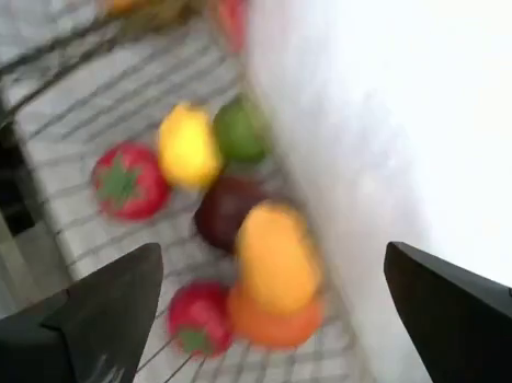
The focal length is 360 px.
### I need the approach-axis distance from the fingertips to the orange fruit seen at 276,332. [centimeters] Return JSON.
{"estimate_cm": 12.2}

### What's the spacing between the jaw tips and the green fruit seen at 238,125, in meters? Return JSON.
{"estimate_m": 0.166}

